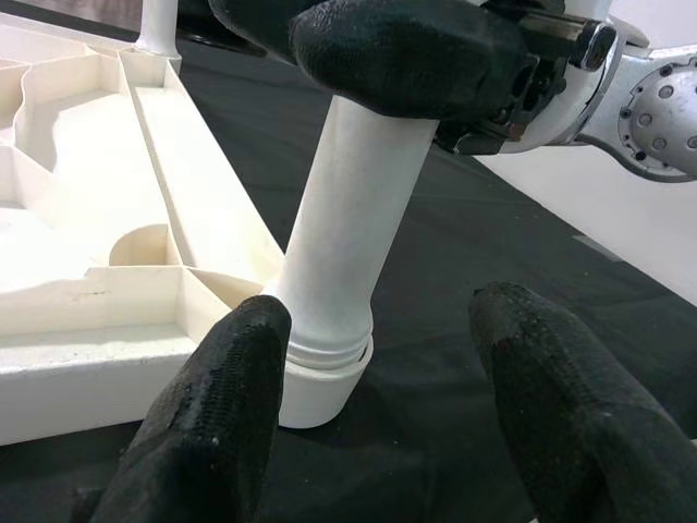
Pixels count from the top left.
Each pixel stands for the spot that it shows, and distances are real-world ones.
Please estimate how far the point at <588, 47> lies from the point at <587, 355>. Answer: 9.6 centimetres
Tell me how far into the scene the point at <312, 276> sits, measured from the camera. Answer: 17.3 centimetres
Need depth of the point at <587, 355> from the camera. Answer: 6.8 centimetres
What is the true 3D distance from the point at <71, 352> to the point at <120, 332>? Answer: 2.0 centimetres
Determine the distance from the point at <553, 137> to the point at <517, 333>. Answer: 12.2 centimetres
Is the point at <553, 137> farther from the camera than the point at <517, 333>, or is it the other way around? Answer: the point at <553, 137>
